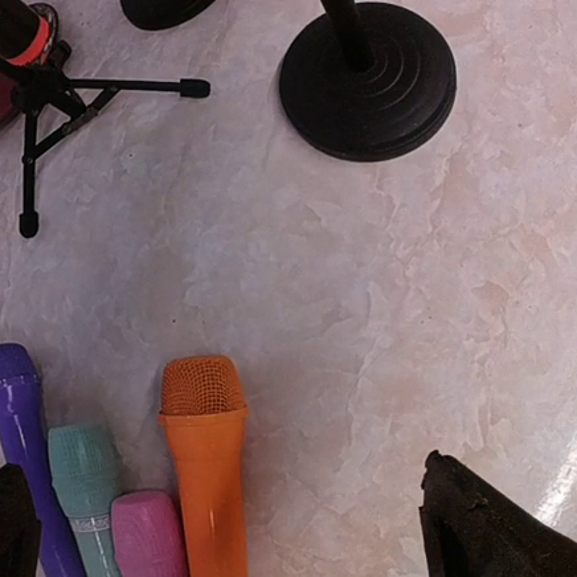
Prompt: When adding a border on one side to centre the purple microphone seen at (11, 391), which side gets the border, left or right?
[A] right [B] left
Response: B

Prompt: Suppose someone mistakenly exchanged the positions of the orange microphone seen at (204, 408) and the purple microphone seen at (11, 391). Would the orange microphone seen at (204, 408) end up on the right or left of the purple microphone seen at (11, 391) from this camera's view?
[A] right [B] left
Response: B

